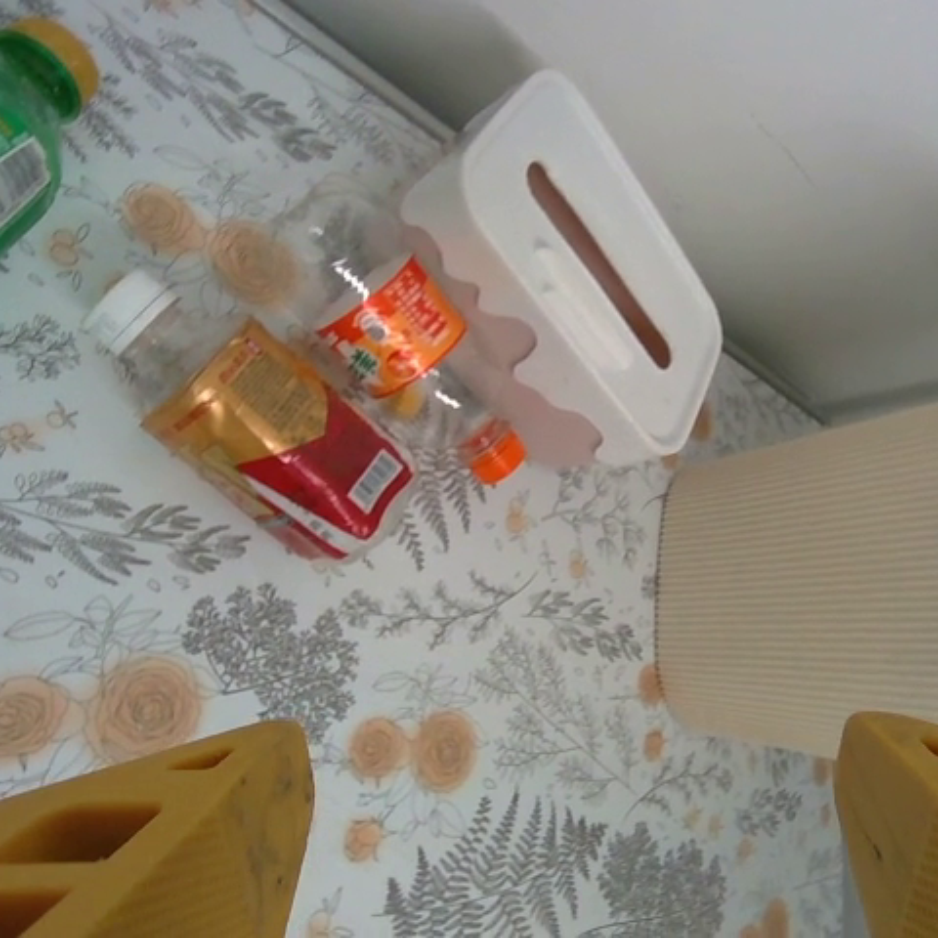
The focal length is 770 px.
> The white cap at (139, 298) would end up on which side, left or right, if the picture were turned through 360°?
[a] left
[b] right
[a] left
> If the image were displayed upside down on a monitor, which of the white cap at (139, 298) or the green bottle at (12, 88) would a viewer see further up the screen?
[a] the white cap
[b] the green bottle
[a] the white cap
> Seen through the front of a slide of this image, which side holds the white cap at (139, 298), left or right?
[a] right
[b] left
[b] left
